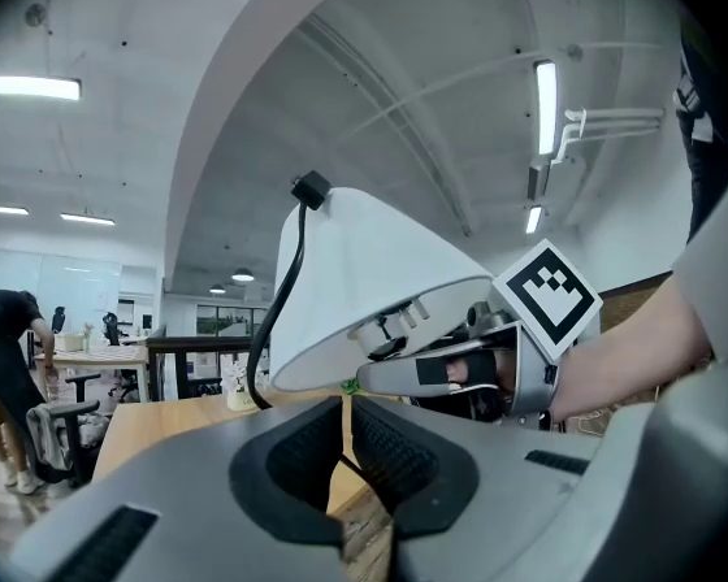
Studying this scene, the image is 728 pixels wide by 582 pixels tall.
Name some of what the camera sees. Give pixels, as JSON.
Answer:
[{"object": "cord", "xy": [274, 312]}]

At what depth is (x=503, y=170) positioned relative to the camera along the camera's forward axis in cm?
296.1

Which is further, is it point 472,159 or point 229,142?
point 472,159

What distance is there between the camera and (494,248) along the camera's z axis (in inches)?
204.71

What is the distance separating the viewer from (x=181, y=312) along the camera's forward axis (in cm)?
499.9

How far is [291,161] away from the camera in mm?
2807

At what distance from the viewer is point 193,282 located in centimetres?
534.1

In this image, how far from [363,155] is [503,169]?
255.3 cm

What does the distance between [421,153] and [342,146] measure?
3.964 ft

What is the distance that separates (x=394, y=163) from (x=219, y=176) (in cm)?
308.6

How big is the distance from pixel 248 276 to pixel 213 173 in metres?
2.448

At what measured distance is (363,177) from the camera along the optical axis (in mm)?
3390

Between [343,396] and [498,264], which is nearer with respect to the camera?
[343,396]

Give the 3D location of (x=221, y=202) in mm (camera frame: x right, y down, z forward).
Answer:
(-2946, -1929, 3368)

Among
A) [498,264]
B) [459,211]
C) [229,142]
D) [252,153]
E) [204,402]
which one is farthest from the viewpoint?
[498,264]

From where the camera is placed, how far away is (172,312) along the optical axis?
15.626ft

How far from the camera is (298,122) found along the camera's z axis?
83.51 inches

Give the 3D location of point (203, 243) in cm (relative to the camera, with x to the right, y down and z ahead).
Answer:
(-464.0, -145.7, 464.3)
